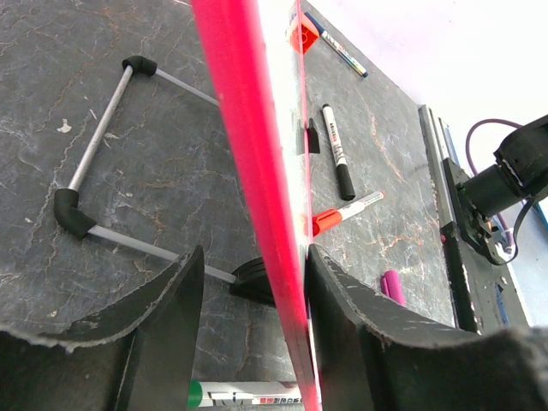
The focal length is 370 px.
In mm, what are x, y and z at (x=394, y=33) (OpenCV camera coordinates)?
(228, -327, 713)

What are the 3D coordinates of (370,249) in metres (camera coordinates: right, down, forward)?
(0.085, 0.039, 0.333)

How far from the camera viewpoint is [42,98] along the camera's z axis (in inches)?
8.03

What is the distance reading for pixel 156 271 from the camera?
0.191m

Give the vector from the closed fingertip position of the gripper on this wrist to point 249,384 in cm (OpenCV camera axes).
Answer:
(-0.4, 6.7, 2.9)

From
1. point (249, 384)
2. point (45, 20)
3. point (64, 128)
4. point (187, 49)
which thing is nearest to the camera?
point (249, 384)

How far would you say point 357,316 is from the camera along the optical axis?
0.079 meters

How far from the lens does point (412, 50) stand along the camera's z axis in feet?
2.382

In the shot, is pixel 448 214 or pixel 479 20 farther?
pixel 479 20

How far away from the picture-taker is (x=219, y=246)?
0.226 metres

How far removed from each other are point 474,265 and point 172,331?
464mm

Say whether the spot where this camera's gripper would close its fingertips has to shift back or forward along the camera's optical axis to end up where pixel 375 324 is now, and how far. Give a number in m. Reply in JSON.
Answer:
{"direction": "back", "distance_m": 0.075}

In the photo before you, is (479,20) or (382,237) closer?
(382,237)

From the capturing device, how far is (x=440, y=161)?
62.8 centimetres

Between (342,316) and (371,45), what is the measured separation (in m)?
0.754

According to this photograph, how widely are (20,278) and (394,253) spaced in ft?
0.992

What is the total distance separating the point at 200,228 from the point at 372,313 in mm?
158

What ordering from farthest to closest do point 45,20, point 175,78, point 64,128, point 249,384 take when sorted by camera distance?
point 175,78 → point 45,20 → point 64,128 → point 249,384

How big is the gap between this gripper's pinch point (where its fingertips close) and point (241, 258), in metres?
0.085

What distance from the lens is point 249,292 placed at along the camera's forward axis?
0.214 metres

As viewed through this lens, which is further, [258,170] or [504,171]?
[504,171]

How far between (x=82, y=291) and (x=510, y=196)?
0.542m

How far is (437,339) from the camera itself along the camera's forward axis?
0.195 ft

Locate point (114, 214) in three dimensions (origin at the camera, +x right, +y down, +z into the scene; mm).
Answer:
(-84, 5, 192)

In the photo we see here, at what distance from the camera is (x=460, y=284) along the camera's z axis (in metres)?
0.427

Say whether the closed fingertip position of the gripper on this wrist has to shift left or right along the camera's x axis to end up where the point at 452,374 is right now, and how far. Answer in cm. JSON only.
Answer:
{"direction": "right", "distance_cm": 2.8}

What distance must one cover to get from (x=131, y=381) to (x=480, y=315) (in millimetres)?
423
